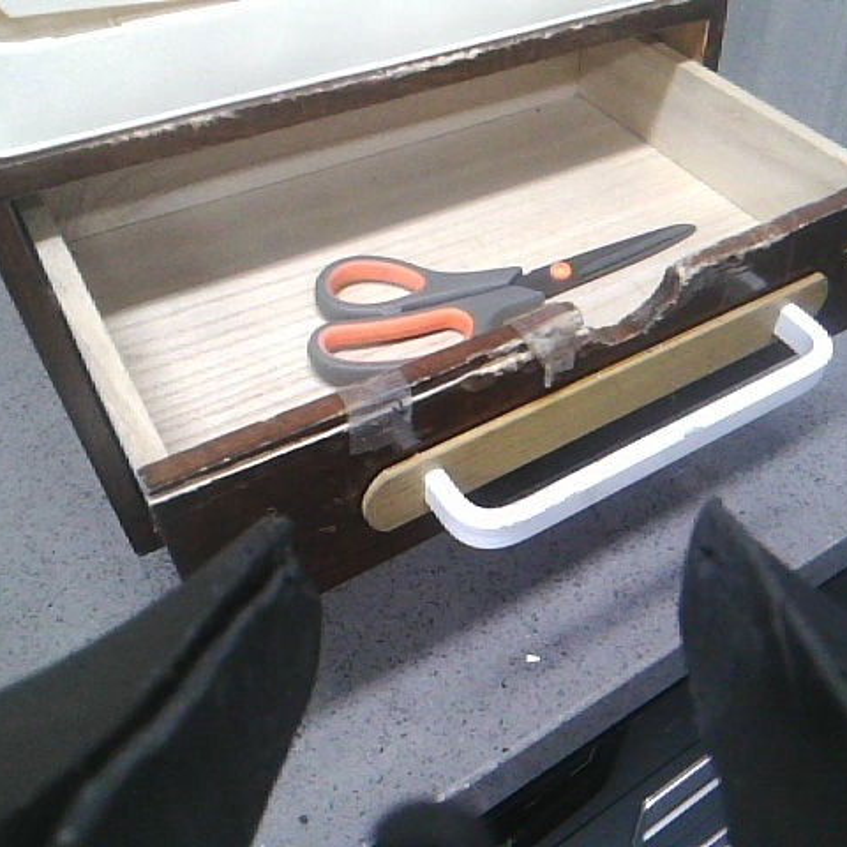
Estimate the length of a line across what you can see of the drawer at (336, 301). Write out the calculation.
Physical size ≈ 33.8 cm
Edge pixels: (78, 425), (757, 102)
Apparent size = √((757 − 78)² + (425 − 102)²) = 752 px
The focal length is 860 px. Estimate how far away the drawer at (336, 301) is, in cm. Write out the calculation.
Distance from the camera = focal length × physical size ÷ apparent size = 860 × 33.8 ÷ 752 = 38.7 cm
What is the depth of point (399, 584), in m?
0.41
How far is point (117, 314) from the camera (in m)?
0.37
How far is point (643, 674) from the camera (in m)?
0.39
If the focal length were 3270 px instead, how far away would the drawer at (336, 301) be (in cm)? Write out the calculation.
Distance from the camera = focal length × physical size ÷ apparent size = 3270 × 33.8 ÷ 752 = 147.0 cm
